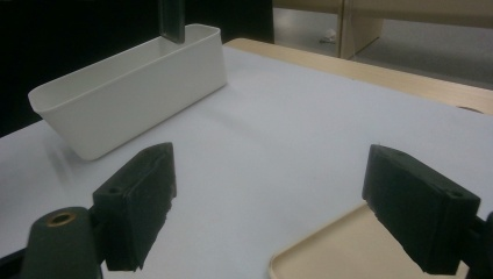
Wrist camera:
Someone facing the camera is told to glance toward the white rectangular bin @ (101, 104). With 12 o'clock straight ahead, should they glance nearer 3 o'clock or 9 o'clock? 3 o'clock
Would you need to add to the beige case @ (354, 250)'s x-coordinate to reach the centre's x? no
